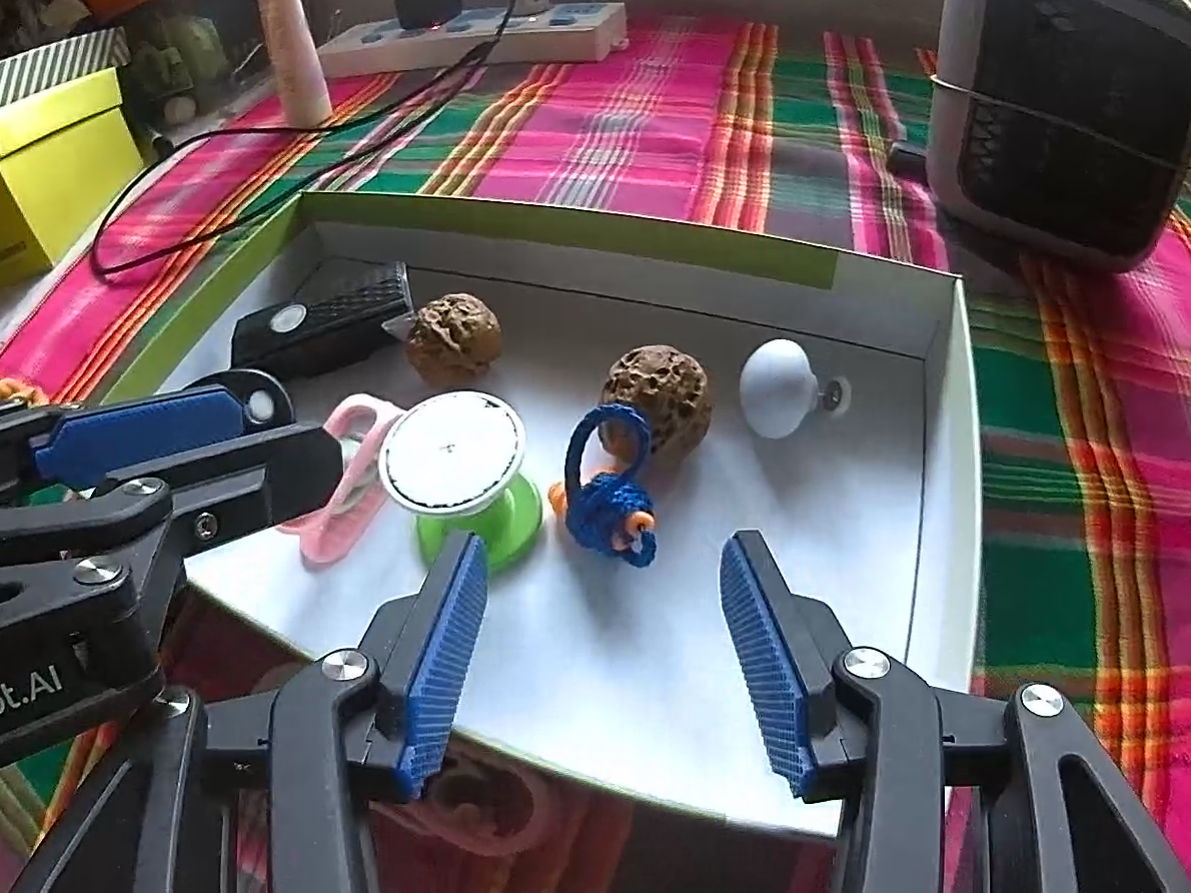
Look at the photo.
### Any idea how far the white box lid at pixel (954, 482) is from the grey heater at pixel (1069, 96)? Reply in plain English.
My estimate is 160 mm.

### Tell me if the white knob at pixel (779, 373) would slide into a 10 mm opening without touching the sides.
No.

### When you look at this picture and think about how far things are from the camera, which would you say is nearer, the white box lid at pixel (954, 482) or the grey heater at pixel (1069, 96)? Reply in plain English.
The white box lid is the nearer one.

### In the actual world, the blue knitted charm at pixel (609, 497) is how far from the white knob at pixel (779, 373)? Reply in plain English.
Straight line: 53 mm.

